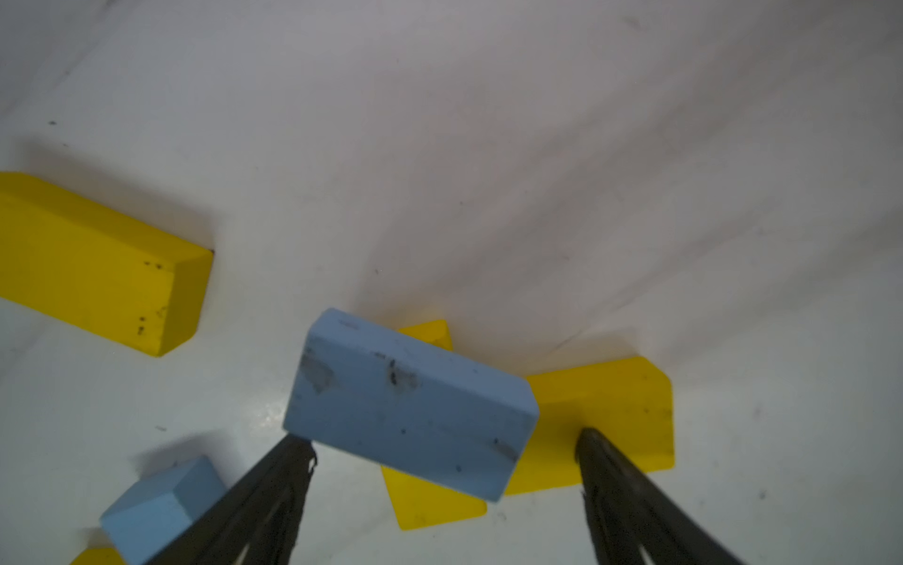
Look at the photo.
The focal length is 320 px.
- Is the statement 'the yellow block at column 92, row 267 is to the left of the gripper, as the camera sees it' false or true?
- True.
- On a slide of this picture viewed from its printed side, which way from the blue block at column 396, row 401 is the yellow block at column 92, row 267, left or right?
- Left.
